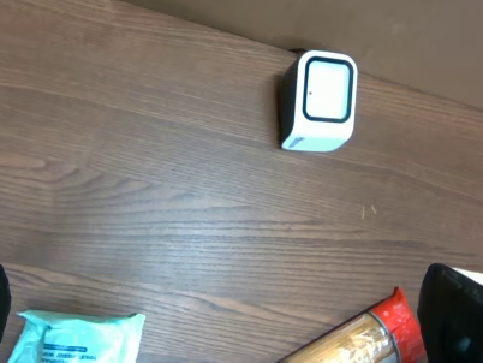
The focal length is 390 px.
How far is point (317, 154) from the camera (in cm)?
57.7
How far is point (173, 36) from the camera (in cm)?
57.3
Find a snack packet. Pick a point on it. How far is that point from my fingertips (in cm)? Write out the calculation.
Where the fingertips would meet: at (205, 286), depth ≈ 9.5 cm
Snack packet: at (64, 338), depth ≈ 40.5 cm
Forward = object depth - fingertip depth = 40.5 - 9.5 = 31.0 cm
Right of the fingertips ≈ -15.1 cm
Down from the fingertips ≈ 16.5 cm
Distance = √(forward² + right² + down²) = √(31.0² + (-15.1)² + 16.5²) = 38.2 cm
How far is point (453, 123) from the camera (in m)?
0.66
